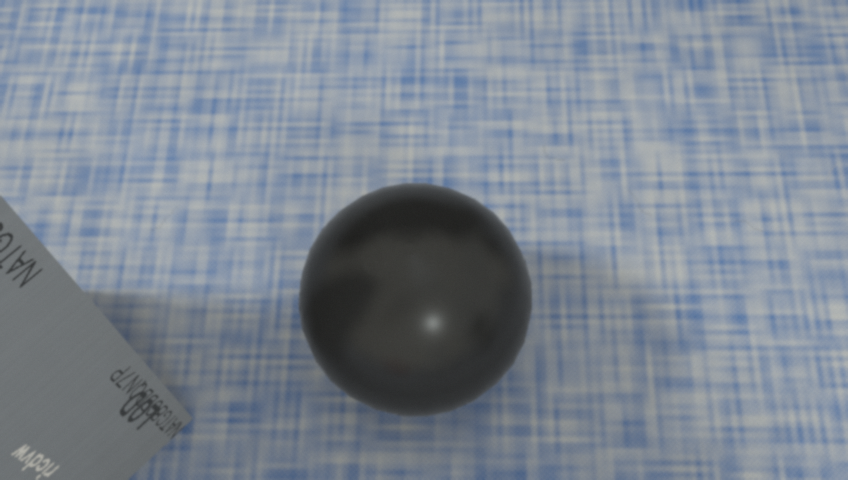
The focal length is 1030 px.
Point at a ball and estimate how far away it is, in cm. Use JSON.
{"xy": [415, 299], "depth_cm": 26.3}
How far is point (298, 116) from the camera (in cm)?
36.5
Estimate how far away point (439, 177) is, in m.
0.352
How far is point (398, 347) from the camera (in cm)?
26.5
